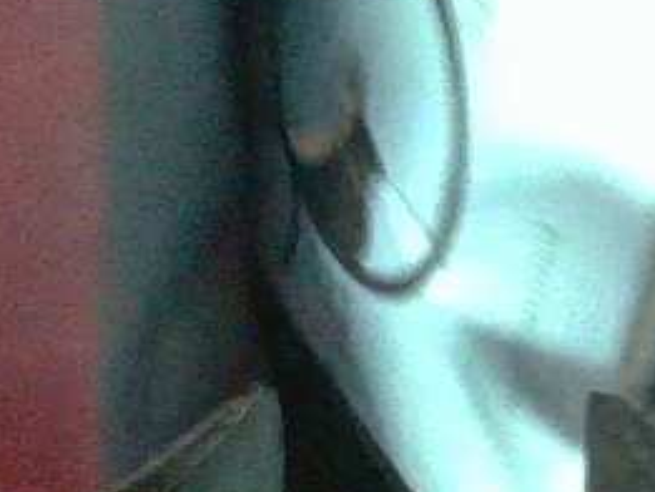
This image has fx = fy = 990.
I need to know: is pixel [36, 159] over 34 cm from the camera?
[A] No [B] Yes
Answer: A
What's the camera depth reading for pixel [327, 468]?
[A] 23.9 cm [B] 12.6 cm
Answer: A
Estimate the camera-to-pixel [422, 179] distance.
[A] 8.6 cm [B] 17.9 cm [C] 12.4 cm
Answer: B
